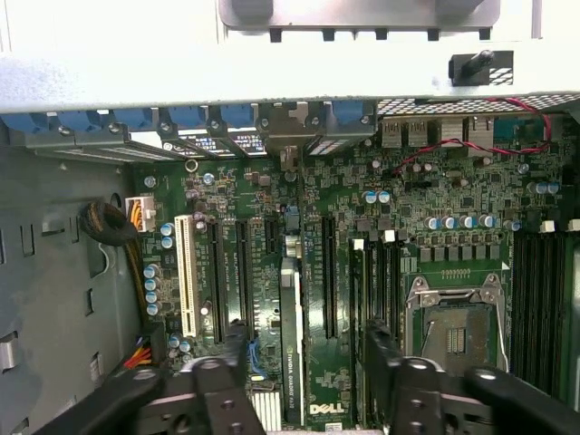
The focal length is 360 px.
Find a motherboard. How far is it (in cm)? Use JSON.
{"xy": [323, 244], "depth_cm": 25.9}
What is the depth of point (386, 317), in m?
0.266
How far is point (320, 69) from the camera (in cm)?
10.4
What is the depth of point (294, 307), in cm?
19.1
